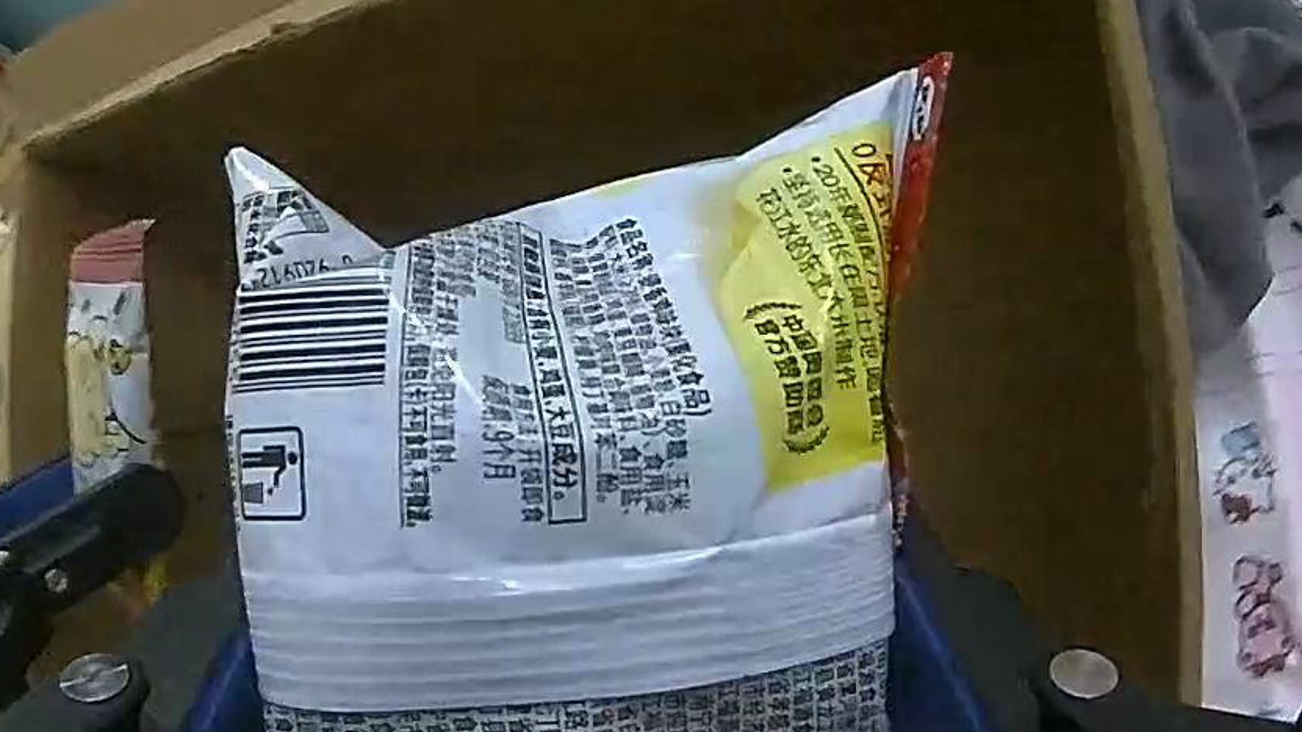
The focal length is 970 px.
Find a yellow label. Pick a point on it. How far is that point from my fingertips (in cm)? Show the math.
Where the fingertips would meet: pixel (591, 508), depth ≈ 12.9 cm
Yellow label: pixel (809, 227), depth ≈ 10.2 cm
Forward = object depth - fingertip depth = 10.2 - 12.9 = -2.7 cm
Right of the fingertips ≈ 2.3 cm
Down from the fingertips ≈ -3.8 cm
Straight-line distance = sqrt(forward^2 + right^2 + down^2) = sqrt((-2.7)^2 + 2.3^2 + (-3.8)^2) = 5.2 cm
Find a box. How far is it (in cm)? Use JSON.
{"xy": [662, 16], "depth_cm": 18.1}
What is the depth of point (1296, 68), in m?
0.19
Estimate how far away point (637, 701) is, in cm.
8.4
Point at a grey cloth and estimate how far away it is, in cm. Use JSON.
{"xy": [1244, 72], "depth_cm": 20.0}
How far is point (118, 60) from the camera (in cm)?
28.7
